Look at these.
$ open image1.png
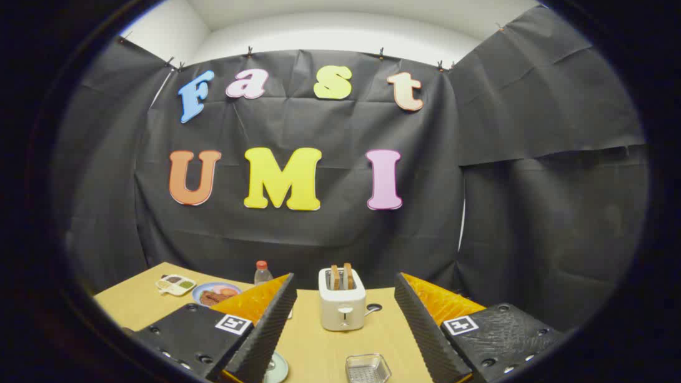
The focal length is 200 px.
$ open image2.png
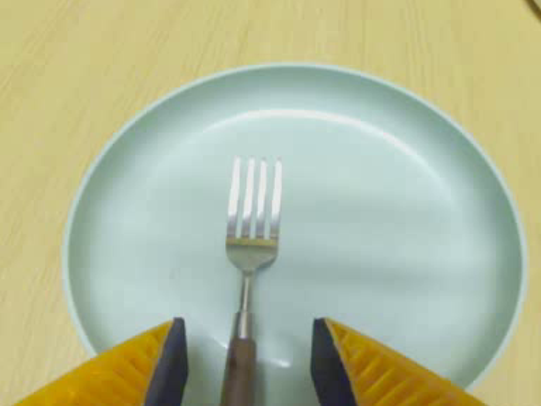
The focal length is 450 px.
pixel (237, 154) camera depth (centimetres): 22.4
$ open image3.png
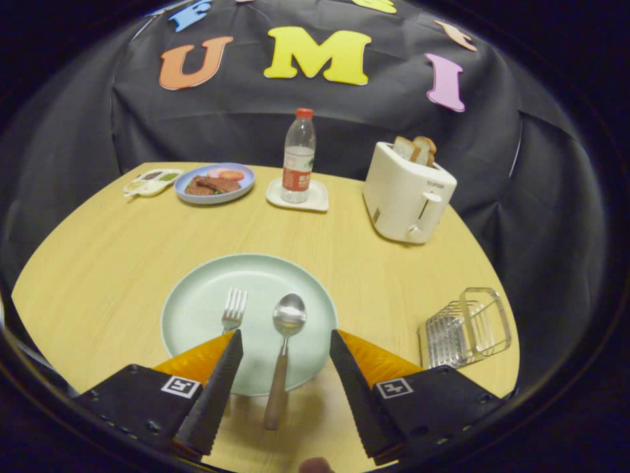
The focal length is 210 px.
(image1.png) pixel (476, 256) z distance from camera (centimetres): 73.8
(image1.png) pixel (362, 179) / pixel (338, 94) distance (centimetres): 50.7
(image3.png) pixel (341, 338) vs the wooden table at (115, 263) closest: pixel (341, 338)
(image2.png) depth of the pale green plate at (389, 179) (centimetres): 22.1
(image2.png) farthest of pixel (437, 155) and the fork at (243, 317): pixel (437, 155)
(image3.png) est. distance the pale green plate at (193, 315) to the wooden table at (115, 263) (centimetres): 20.4
